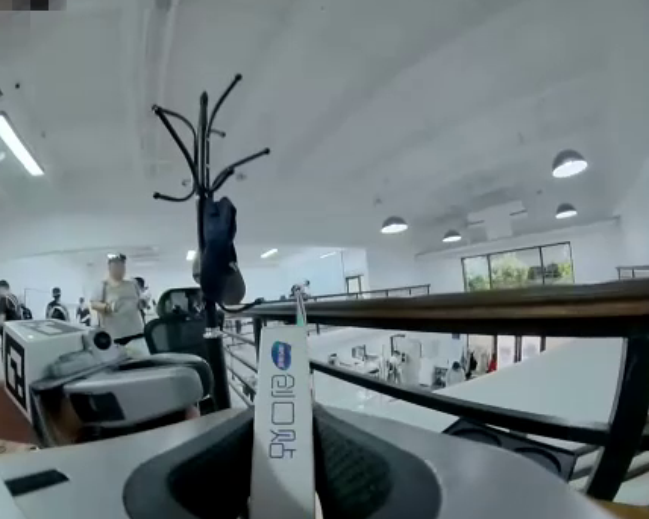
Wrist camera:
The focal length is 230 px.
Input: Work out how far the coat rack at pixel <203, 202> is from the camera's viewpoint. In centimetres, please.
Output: approximately 64.1 centimetres
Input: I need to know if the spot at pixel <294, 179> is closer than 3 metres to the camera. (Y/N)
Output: N
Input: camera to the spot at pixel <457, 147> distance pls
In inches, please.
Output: approximately 190.5 inches
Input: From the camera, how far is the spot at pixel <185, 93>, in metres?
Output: approximately 2.635 metres
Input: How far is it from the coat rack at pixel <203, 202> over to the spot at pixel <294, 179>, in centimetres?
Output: approximately 505.9 centimetres
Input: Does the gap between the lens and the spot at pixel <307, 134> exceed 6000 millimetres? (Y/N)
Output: N
